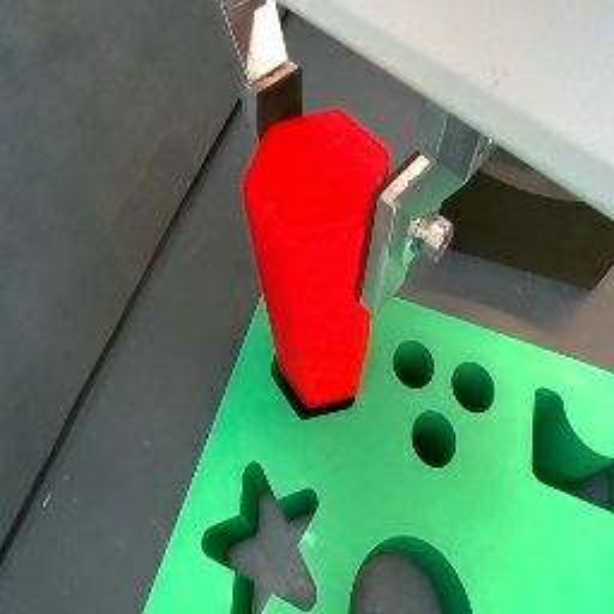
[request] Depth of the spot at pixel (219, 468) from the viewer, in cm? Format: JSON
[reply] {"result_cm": 18.8}
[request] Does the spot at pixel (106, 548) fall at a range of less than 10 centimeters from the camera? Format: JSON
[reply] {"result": false}
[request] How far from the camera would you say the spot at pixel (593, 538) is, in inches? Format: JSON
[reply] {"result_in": 6.5}
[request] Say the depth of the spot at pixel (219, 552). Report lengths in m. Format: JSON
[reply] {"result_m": 0.196}
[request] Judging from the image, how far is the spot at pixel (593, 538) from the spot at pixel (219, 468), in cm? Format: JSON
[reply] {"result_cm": 17.2}
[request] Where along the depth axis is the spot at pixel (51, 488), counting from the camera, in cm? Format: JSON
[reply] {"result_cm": 24.0}
